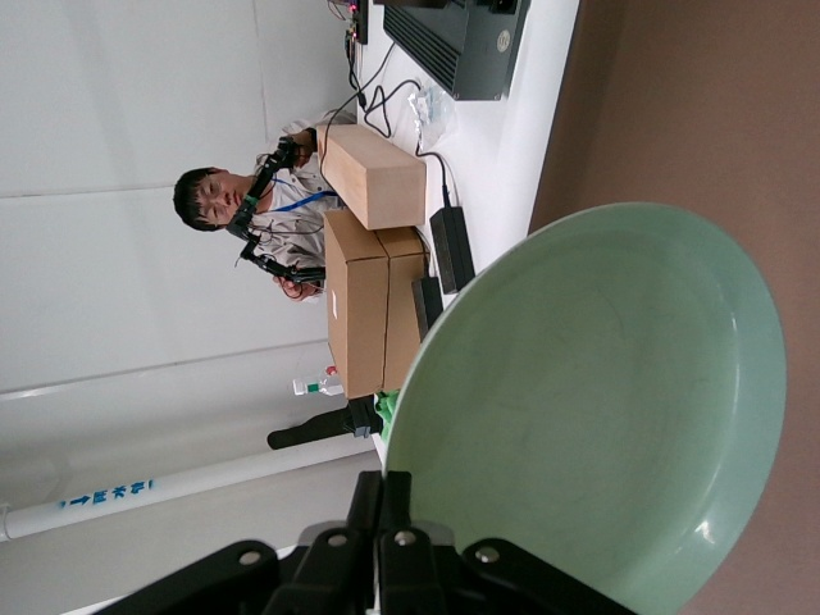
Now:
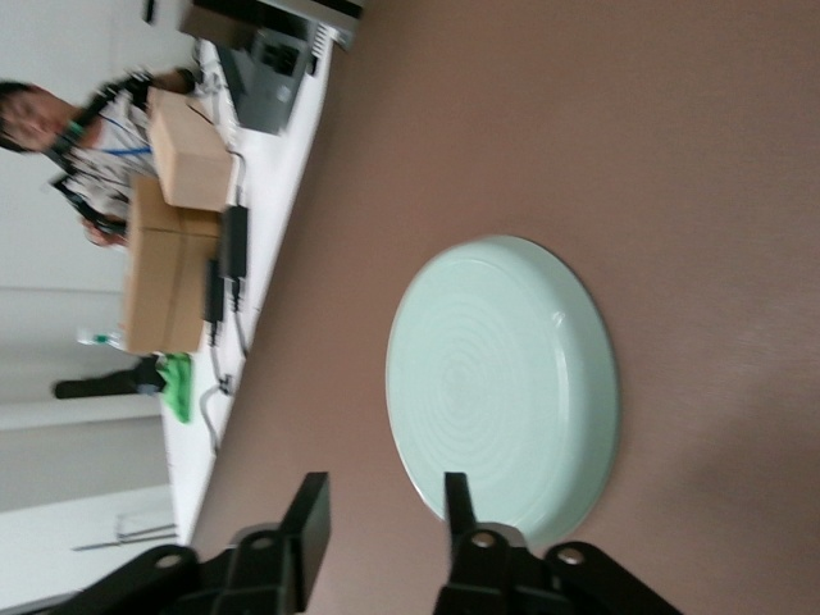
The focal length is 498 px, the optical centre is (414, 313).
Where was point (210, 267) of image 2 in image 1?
[420, 287]
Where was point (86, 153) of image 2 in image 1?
[263, 217]
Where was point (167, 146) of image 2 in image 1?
[353, 168]
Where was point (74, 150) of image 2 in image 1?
[253, 218]
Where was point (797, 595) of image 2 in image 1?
out of view
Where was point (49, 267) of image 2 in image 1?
[247, 330]
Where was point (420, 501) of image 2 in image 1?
out of view
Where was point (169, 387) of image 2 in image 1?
[384, 425]
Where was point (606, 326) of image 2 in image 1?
out of view
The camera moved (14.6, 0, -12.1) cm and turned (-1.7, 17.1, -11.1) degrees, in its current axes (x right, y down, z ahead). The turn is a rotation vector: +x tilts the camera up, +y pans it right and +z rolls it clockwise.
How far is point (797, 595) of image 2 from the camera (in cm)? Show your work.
Match in image 1: out of view, so can't triangulate
Estimated depth ~ 16.8 cm
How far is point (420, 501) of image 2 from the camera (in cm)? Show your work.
Match in image 1: out of view, so can't triangulate
Estimated depth ~ 35.1 cm
